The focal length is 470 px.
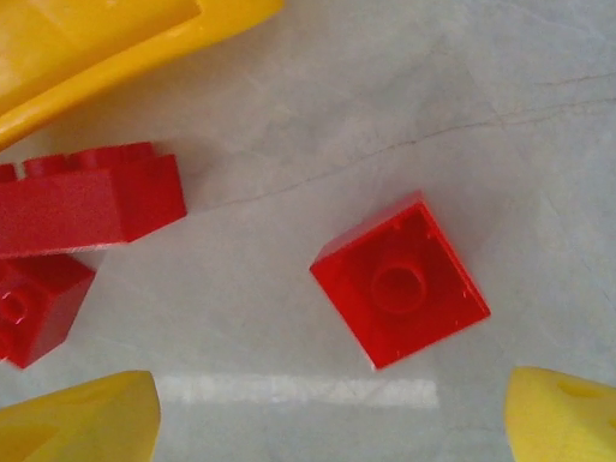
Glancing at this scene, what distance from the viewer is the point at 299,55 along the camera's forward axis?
0.12 metres

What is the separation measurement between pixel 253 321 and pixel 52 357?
0.259 feet

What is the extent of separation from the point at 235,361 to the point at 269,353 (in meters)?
0.01

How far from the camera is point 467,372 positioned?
0.14m

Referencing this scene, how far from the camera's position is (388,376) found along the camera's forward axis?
0.473 feet

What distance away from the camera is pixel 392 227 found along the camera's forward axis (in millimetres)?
110

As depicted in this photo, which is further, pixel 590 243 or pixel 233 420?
pixel 233 420

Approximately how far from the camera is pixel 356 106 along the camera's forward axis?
12.5 cm

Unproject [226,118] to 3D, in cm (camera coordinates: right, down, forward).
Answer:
(-2.3, -3.2, 13.4)

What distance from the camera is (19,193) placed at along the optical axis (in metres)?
0.12

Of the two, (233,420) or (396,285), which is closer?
(396,285)

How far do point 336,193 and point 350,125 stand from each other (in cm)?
1.9

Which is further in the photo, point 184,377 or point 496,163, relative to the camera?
point 184,377

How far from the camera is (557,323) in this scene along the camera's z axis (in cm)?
12.9

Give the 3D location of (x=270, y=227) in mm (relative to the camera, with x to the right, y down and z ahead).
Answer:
(-11, -1, 140)

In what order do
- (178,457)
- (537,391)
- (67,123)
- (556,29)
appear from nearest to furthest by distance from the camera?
1. (537,391)
2. (556,29)
3. (67,123)
4. (178,457)

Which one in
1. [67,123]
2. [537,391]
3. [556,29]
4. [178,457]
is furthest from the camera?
[178,457]

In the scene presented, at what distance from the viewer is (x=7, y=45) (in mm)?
98

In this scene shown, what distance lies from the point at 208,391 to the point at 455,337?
0.08 m

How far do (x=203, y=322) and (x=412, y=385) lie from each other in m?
0.07

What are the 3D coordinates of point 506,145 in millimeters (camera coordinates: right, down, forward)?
(51, -22, 120)

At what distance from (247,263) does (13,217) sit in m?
0.06

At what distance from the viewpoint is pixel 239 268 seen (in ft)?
0.48
